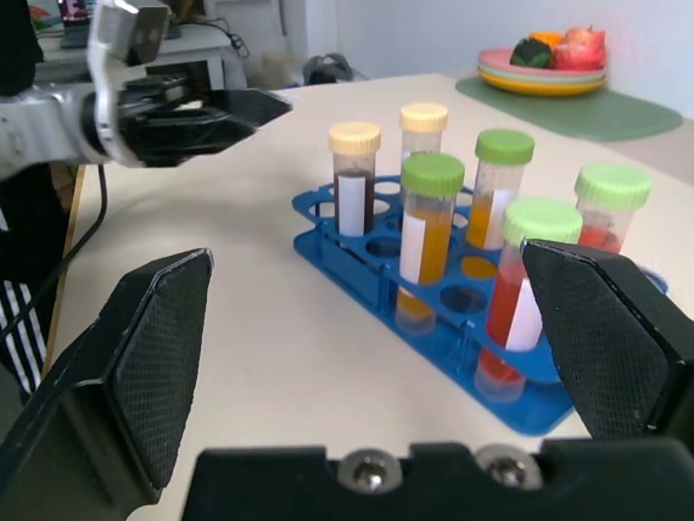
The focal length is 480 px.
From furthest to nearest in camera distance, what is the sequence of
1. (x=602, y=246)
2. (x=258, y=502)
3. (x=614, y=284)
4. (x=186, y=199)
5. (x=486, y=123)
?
(x=486, y=123) → (x=186, y=199) → (x=602, y=246) → (x=614, y=284) → (x=258, y=502)

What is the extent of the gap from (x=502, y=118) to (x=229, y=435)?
1.894ft

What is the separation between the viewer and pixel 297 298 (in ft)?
1.148

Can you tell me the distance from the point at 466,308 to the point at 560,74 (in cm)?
56.9

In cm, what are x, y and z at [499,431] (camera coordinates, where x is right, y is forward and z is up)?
(8.2, 26.1, -9.2)

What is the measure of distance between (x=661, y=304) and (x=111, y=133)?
0.327m

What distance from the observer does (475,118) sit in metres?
0.675

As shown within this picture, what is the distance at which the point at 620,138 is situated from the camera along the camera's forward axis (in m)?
0.604

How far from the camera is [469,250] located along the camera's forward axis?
0.318 meters

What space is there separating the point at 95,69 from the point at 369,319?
0.244 meters

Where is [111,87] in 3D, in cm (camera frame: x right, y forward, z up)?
(-15.5, 30.6, 11.4)

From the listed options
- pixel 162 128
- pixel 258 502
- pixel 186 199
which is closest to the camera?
pixel 258 502

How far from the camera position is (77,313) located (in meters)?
0.338

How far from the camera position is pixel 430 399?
277mm

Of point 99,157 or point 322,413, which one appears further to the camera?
point 99,157

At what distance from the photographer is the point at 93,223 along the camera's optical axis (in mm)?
441

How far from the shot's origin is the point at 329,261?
0.360 m

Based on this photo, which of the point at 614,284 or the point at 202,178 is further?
the point at 202,178

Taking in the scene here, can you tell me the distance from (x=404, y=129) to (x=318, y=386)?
18.3 centimetres

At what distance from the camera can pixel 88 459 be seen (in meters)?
0.060

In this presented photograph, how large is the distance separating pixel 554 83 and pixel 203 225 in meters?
0.559

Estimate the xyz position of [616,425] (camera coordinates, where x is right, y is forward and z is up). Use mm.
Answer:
(40, 73, -25)

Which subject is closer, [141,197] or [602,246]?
[602,246]
